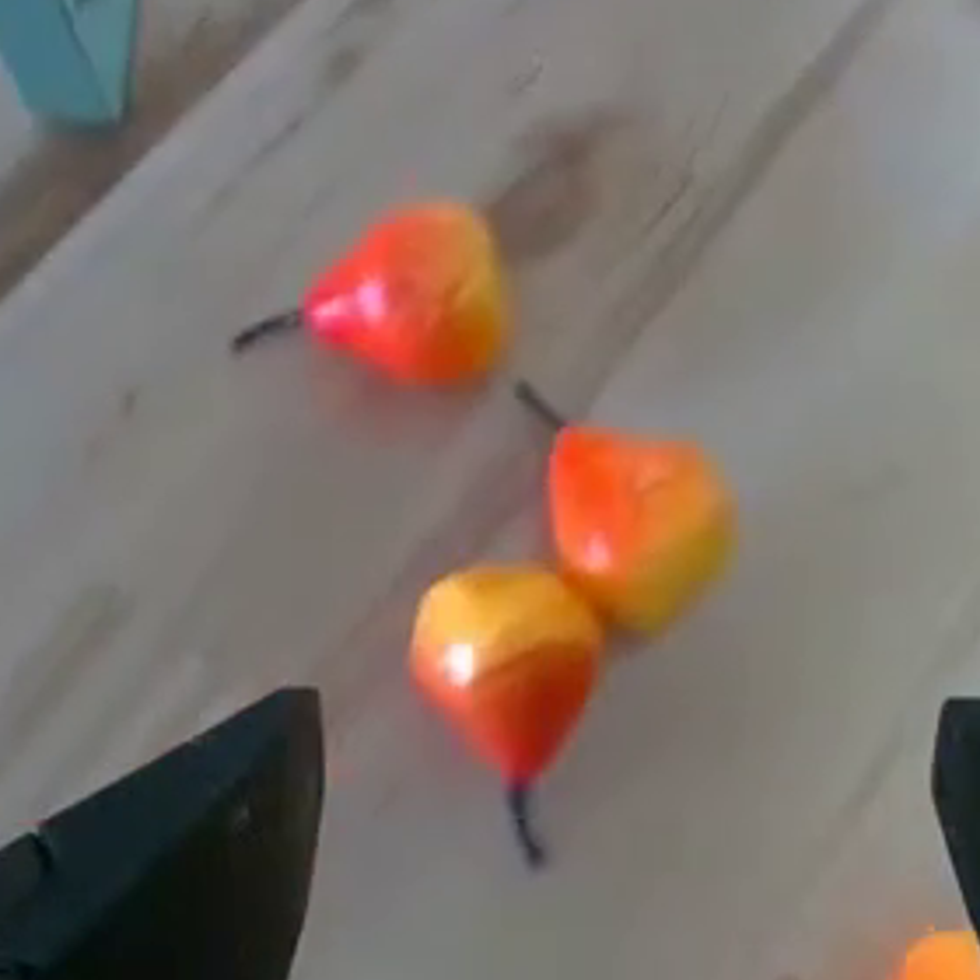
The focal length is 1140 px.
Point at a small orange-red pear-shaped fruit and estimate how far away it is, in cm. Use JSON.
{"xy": [411, 302], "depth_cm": 18.6}
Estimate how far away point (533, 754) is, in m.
0.181
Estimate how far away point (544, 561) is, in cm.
20.4
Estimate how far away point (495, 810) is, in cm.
19.4
